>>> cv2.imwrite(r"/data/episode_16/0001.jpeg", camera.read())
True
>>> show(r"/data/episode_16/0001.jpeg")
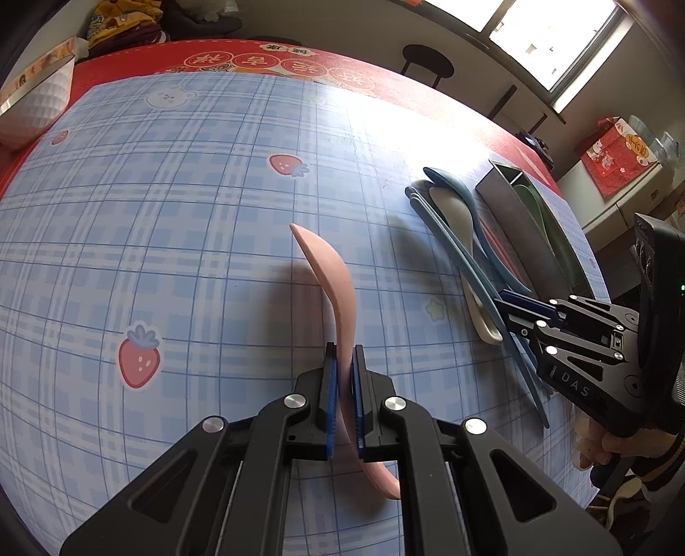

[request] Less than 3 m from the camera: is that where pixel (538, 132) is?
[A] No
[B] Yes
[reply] B
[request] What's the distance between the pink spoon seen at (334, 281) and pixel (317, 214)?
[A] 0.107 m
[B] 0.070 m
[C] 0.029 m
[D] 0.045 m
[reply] B
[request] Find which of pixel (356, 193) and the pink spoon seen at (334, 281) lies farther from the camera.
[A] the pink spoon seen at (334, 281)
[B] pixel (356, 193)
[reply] B
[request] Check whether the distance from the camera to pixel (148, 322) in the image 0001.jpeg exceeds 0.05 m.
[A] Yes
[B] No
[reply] A
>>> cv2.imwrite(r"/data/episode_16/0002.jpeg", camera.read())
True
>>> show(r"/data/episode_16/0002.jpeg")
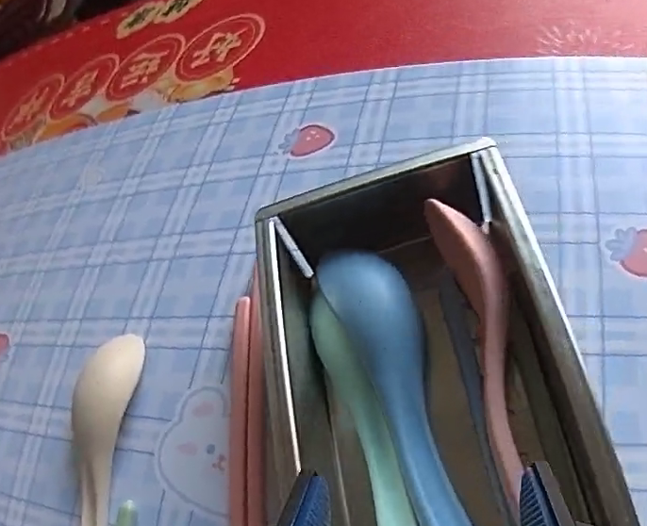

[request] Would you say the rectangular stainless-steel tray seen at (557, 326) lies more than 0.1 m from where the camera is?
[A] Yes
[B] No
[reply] A
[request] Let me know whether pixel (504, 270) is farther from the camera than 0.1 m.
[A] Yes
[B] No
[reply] A
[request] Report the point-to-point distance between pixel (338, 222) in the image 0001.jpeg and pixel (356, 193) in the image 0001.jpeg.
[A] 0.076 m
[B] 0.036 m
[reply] B
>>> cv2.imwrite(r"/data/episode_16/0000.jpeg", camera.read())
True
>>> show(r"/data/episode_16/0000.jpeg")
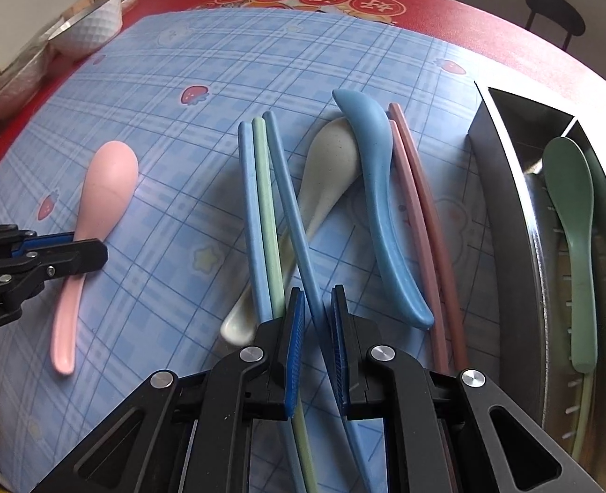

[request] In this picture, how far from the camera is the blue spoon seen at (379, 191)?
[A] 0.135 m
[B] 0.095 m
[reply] A
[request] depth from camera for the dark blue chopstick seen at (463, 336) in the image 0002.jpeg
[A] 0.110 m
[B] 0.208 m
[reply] B
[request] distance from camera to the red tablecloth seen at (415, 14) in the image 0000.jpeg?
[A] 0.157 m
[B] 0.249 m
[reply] B
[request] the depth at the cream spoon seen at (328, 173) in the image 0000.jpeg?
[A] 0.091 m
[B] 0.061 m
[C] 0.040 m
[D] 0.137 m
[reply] D
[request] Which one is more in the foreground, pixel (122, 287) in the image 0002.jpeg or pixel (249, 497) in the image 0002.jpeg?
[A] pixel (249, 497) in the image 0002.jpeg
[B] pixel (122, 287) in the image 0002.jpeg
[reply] A
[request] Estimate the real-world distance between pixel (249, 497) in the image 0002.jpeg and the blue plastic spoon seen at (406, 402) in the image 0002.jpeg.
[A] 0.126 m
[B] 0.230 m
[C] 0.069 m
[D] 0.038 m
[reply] C
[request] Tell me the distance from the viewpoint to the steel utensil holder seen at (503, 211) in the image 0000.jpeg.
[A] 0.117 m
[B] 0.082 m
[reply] A
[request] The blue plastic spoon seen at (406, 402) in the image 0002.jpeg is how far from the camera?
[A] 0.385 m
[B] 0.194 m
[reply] B
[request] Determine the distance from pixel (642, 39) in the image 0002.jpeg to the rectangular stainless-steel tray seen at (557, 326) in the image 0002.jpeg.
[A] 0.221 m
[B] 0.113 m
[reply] A
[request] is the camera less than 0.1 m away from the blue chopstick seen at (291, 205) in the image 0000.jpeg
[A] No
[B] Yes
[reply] A
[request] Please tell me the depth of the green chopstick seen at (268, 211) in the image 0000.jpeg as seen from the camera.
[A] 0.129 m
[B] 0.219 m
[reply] A
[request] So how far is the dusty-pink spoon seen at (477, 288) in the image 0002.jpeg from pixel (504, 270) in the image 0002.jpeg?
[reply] 0.011 m
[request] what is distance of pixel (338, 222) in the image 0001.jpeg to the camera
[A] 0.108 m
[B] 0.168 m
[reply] B
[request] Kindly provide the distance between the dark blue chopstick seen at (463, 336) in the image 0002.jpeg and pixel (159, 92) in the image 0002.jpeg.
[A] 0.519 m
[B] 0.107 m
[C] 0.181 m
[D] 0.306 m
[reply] D
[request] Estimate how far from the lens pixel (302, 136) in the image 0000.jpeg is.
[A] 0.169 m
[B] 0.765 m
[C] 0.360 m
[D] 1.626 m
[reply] A
